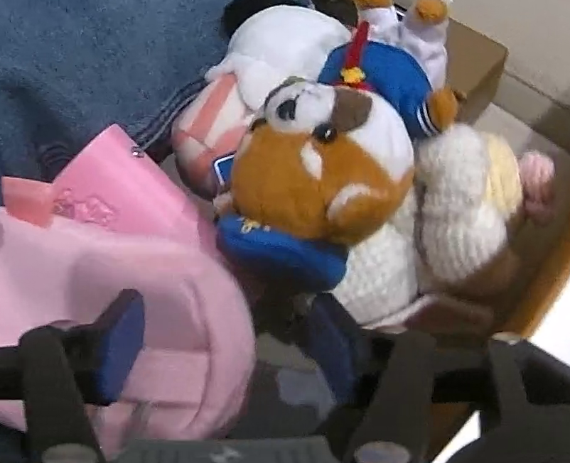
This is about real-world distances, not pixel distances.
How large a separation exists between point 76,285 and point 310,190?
7.8cm

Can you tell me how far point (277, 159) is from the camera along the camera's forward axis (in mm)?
168

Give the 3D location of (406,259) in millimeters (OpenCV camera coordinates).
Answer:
(46, 11, 197)

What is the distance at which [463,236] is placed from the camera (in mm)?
181

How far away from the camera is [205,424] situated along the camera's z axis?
5.86 inches

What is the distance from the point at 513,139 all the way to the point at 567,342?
120mm

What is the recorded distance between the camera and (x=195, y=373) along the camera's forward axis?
0.148 metres

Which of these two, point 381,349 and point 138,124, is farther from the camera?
point 138,124

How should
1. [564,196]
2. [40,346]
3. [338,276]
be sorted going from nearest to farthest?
[40,346] < [338,276] < [564,196]

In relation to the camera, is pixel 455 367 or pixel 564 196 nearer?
pixel 455 367

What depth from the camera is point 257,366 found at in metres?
0.228

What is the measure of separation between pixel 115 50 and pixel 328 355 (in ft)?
0.581

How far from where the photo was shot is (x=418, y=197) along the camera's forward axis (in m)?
0.191

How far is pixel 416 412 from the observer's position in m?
0.071

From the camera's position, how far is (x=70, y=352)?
9.0 centimetres

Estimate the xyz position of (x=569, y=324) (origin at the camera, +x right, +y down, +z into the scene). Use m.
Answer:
(0.138, 0.047, 0.228)

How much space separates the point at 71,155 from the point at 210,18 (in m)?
0.101

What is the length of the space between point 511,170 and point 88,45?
183 mm

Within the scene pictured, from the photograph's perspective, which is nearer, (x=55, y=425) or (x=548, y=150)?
(x=55, y=425)

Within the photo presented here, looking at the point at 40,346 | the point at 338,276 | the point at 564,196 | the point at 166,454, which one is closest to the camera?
the point at 166,454

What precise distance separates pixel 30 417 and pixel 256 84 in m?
0.179

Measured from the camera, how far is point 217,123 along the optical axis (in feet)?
0.711

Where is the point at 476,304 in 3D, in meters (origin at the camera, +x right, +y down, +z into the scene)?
(0.078, 0.030, 0.206)
